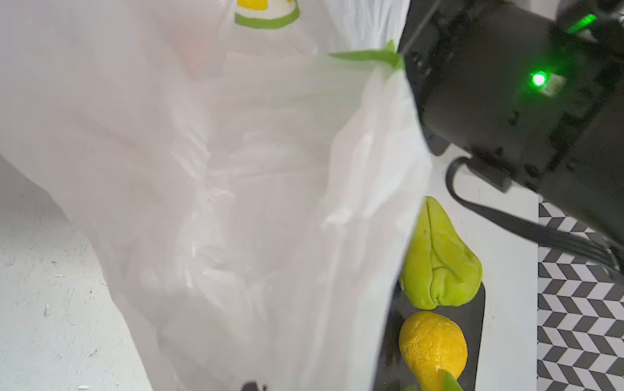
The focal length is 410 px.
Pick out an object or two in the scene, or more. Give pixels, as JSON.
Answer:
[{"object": "plastic bag", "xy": [66, 25]}]

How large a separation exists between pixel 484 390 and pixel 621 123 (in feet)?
1.666

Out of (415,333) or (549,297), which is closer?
(415,333)

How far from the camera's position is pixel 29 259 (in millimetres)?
175

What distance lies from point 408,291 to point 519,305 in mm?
387

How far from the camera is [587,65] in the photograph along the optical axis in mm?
154

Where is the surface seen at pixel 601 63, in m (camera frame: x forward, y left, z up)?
(0.154, -0.092, 0.042)

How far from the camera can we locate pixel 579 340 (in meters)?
0.769

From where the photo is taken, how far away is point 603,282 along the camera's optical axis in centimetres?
77.0

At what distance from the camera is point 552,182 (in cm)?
16.6

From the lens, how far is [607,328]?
75.4 cm

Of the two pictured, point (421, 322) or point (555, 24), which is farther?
point (421, 322)

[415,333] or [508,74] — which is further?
[415,333]

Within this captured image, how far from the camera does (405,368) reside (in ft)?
1.321

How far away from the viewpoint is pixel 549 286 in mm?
808

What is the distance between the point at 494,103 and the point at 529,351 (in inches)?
26.13

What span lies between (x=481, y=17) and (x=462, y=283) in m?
0.269

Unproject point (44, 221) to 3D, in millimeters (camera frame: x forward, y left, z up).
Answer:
(178, 130, -13)
